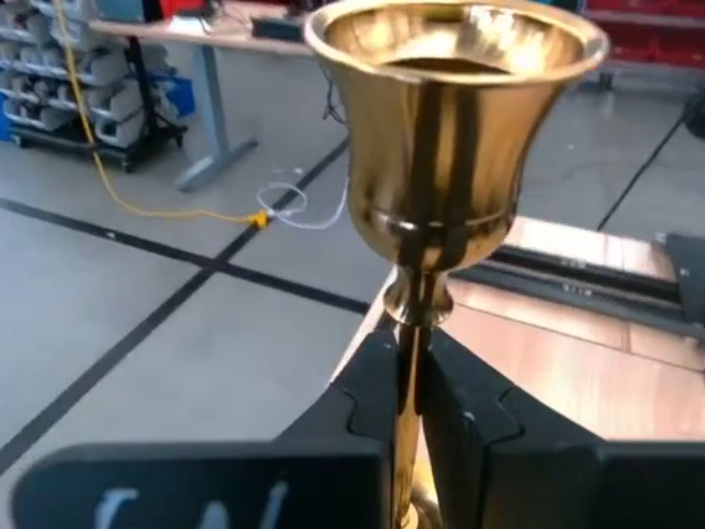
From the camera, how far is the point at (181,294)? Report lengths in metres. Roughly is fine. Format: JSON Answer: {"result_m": 1.9}
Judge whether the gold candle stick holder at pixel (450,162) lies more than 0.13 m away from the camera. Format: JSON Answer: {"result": false}
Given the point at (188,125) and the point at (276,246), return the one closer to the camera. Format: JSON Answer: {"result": "point at (276,246)"}
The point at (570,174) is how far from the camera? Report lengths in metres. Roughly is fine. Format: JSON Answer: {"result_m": 2.7}
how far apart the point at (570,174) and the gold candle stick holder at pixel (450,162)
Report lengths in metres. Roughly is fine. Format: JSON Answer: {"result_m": 3.0}
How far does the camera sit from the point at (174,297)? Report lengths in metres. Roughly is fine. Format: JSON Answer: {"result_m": 1.8}
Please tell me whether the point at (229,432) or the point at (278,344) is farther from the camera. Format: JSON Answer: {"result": "point at (278,344)"}
